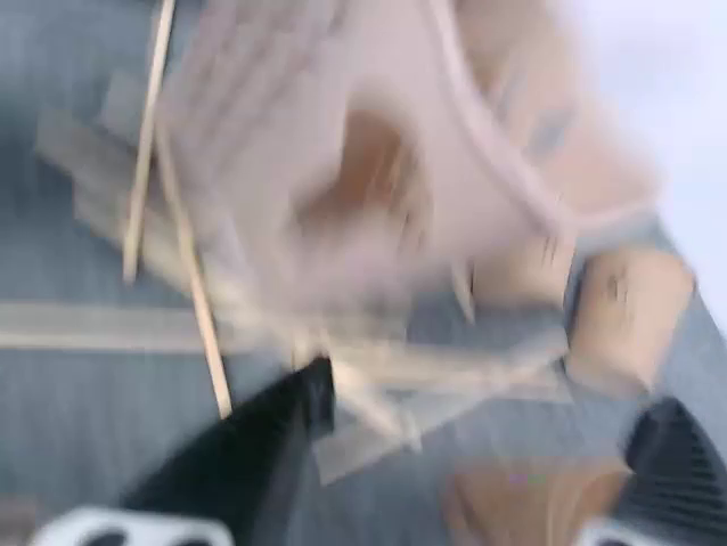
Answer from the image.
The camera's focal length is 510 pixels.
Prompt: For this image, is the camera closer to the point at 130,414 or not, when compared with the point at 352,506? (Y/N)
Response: Y

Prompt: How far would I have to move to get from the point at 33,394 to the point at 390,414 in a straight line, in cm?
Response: 16.3 cm

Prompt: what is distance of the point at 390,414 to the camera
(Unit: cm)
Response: 27.7 cm

